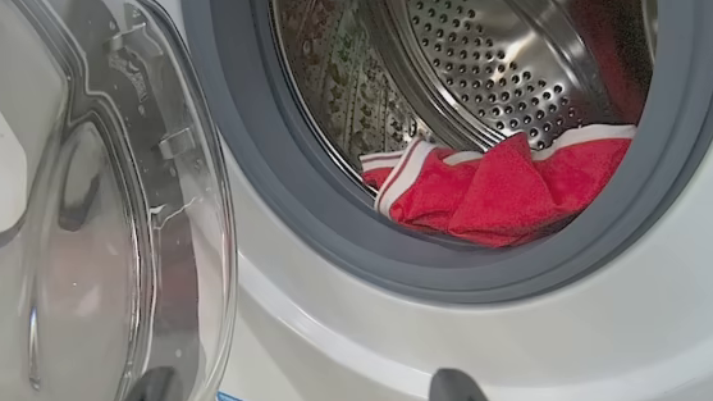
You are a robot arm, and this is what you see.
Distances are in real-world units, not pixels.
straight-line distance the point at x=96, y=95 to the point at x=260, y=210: 9 inches
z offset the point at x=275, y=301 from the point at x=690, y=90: 9 inches
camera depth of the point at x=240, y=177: 19 inches
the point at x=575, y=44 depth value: 26 inches
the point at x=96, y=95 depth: 11 inches
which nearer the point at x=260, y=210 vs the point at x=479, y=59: the point at x=260, y=210
